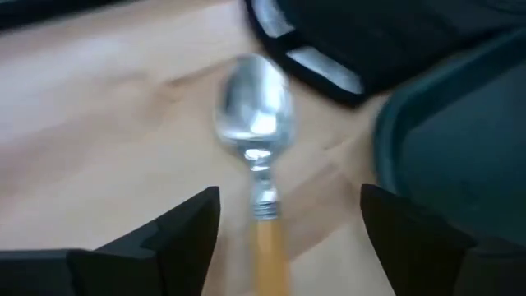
### How far apart are the fingertips and the dark mitt seen at column 371, row 41, in mm? No need to be exact. Write numbers in words.
one hundred twenty-one millimetres

### lateral delta fingertips to the spoon seen at column 256, row 156
I need it in mm. No need to be exact. Write numbers in words.
left by fifteen millimetres

### In the approach direction, what's the distance between the fingertips and the spoon seen at column 256, row 156, in mm? No need to be exact. Write numbers in words.
thirty-four millimetres

